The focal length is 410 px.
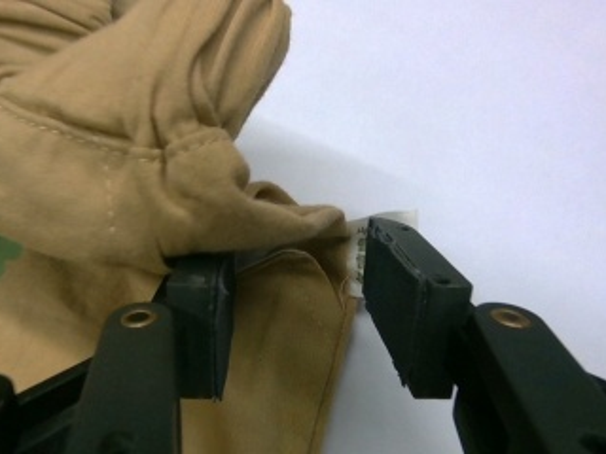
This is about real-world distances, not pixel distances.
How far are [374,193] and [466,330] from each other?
8.2 centimetres

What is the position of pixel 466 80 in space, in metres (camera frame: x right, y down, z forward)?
(0.070, -0.063, 0.183)

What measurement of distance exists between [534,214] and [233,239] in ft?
0.39

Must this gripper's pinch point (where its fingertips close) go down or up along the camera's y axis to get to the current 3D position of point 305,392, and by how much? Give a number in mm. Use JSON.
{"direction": "down", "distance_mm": 31}

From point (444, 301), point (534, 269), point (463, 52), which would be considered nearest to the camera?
point (444, 301)

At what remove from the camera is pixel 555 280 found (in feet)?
0.46

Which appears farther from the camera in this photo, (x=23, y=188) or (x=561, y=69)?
(x=561, y=69)

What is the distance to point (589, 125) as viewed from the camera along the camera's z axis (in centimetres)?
17.9

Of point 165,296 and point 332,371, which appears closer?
point 165,296

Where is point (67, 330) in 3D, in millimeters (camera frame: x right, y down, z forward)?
(-55, 24, 92)

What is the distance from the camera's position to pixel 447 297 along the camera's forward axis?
71mm

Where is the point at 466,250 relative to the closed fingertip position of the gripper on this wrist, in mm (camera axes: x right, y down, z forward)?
(55, 2, 29)

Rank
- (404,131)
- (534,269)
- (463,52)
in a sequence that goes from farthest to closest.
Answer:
(463,52) → (404,131) → (534,269)

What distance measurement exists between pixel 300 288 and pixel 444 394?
0.131ft

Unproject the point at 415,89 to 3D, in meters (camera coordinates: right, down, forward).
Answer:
(0.047, -0.058, 0.177)

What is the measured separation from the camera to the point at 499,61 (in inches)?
7.58

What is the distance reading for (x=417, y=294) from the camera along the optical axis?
0.07m

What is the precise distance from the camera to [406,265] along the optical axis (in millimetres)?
79

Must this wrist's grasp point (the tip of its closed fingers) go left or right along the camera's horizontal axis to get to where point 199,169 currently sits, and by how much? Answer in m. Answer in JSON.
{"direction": "left", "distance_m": 0.019}

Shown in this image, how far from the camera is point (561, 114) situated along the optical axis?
18.1 cm

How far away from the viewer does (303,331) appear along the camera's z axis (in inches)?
3.87

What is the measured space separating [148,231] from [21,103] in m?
0.04

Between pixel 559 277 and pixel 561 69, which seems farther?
pixel 561 69

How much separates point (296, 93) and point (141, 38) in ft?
0.30

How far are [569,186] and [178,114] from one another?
148 millimetres

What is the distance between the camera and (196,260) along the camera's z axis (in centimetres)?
8.2

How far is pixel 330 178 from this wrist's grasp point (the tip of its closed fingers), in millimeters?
44
